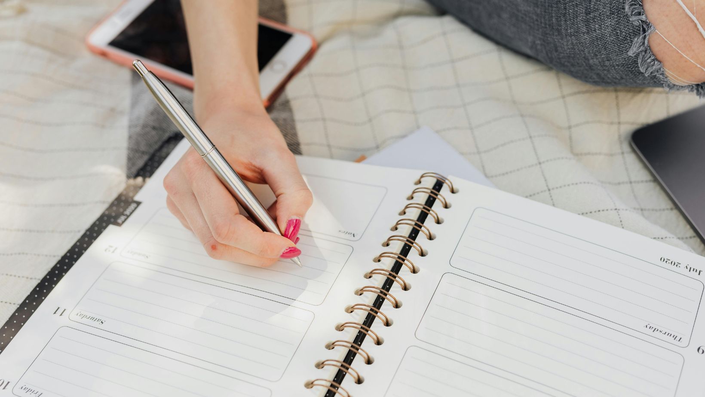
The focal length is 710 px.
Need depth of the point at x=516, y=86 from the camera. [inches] ~18.4 in
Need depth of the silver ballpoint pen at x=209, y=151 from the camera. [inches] ~13.7 in
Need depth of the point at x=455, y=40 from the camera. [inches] ~19.4 in
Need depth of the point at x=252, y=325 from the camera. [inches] ~13.5 in
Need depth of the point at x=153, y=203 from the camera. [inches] ~16.0 in
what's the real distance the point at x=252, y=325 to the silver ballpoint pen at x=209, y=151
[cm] ~8.7 cm
